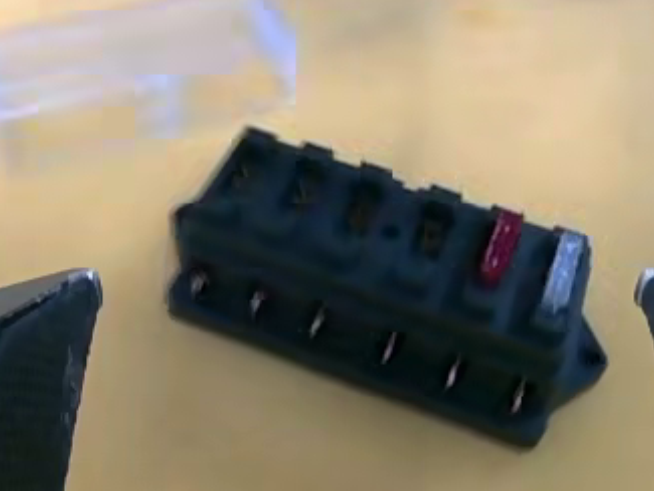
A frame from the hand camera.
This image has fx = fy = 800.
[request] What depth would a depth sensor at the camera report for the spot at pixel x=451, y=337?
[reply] approx. 0.161 m
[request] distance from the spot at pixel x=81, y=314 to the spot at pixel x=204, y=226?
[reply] approx. 0.074 m
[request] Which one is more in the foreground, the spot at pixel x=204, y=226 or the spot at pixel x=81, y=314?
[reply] the spot at pixel x=81, y=314
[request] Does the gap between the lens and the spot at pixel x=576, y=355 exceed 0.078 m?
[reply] yes
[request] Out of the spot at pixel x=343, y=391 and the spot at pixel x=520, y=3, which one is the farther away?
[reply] the spot at pixel x=520, y=3
